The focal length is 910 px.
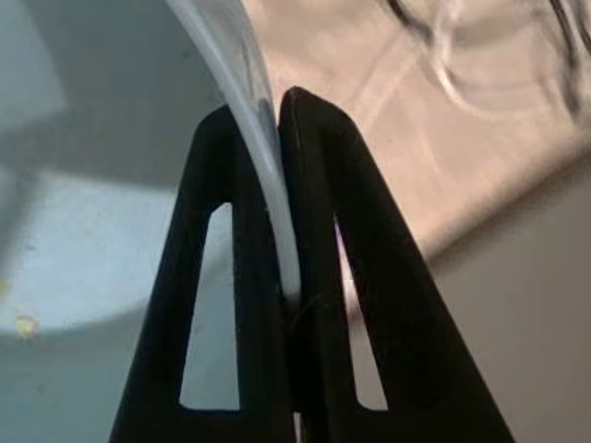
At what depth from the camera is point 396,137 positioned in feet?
2.230

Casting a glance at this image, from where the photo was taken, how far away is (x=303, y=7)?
0.585m

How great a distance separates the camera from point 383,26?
0.614 m

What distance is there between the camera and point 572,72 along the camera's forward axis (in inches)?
27.21

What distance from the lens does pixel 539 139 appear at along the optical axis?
726 millimetres

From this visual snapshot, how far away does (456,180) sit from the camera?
72.8 centimetres
